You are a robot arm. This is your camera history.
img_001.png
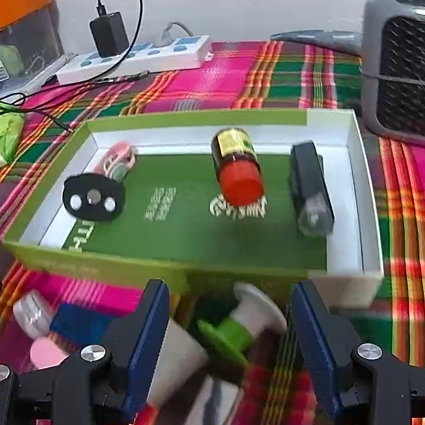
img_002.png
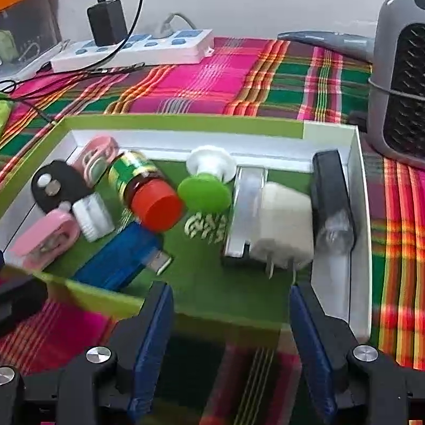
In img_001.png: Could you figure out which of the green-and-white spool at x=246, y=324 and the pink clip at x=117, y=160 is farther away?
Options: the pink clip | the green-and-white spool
the pink clip
